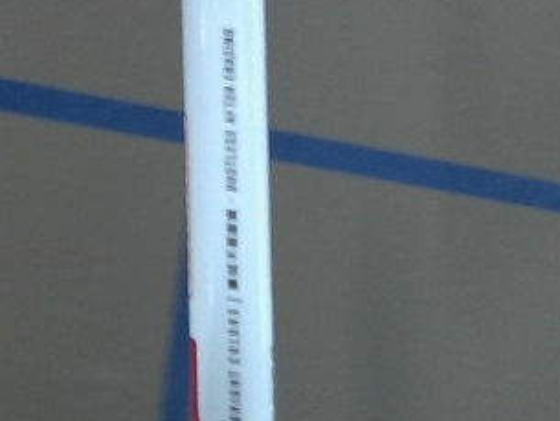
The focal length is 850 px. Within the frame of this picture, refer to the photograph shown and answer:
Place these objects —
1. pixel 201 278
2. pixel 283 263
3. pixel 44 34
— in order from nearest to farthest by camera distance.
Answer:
1. pixel 201 278
2. pixel 44 34
3. pixel 283 263

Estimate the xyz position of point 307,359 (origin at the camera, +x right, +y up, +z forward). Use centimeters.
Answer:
(0.8, -4.7, 27.9)

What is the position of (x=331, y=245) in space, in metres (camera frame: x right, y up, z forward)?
(0.016, -0.011, 0.276)

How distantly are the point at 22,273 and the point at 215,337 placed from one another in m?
0.125

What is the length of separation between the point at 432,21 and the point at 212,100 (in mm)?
155

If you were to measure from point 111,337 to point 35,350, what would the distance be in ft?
0.075

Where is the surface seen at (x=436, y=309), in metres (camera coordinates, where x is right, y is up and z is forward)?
(0.050, -0.032, 0.289)

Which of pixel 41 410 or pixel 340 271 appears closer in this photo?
pixel 41 410

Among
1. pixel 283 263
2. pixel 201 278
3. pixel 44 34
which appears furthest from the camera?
pixel 283 263

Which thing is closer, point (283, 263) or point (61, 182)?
point (61, 182)

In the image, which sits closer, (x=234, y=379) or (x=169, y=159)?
(x=234, y=379)

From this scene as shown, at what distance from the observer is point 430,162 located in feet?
0.934

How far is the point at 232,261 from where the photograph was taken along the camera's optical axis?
14.2cm

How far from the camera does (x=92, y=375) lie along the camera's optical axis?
25.9 centimetres

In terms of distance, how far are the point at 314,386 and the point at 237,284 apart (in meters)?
0.146

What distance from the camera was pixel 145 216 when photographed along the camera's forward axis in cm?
25.7

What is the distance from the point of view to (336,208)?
27.5 centimetres

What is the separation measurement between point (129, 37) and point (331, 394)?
0.427 ft

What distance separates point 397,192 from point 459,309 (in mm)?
45

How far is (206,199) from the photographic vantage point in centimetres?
14.1

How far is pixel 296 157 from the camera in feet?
0.888

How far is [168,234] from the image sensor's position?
0.856 feet

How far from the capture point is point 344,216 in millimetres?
276
